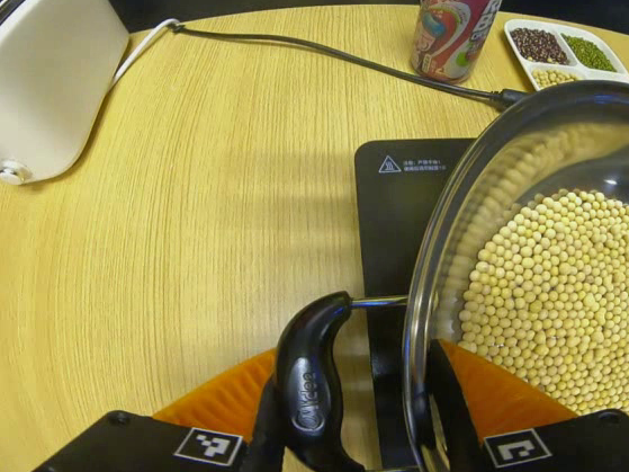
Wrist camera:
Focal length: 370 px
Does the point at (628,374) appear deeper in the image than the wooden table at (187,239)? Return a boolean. false
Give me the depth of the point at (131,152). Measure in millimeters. 278 mm
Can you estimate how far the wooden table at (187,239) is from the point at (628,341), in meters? 0.303 m
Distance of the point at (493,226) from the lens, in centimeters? 17.7 cm
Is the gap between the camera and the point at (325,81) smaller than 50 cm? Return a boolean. true
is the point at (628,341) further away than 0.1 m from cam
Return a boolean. true
